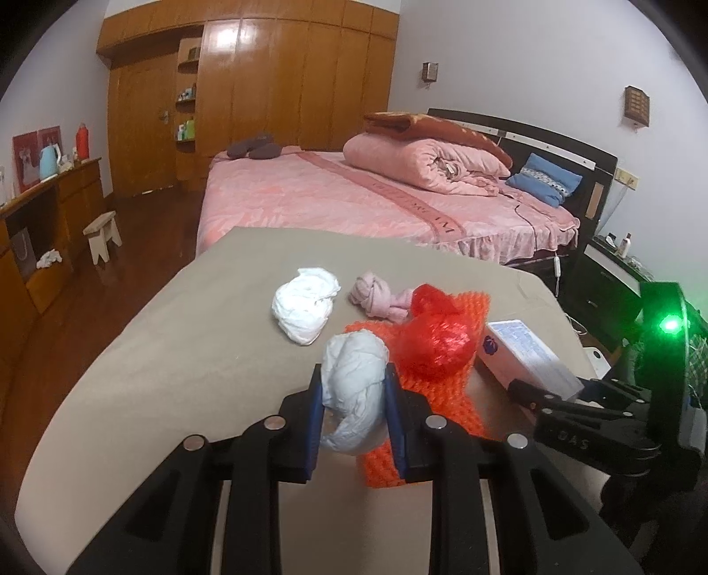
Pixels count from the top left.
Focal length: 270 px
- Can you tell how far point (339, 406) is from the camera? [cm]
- approx. 10 cm
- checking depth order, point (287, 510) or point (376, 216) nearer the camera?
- point (287, 510)
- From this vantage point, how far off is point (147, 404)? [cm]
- approx. 16 cm
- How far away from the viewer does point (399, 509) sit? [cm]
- approx. 13 cm
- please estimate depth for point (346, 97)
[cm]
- approx. 254 cm
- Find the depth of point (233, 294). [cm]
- approx. 28 cm
